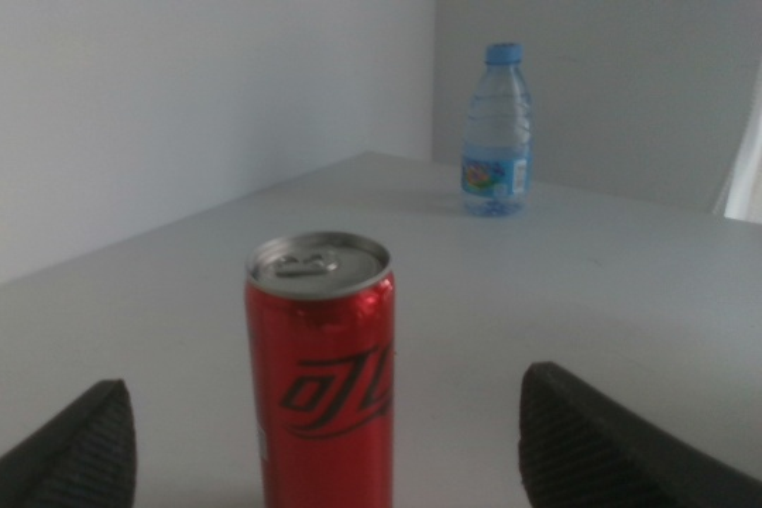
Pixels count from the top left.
the bottle depth value = 60.0 cm
the bottle_width = 6.2 cm
length of the bottle = 16.0 cm
the bottle at (497, 127) distance from the red can at (318, 353) = 45.7 cm
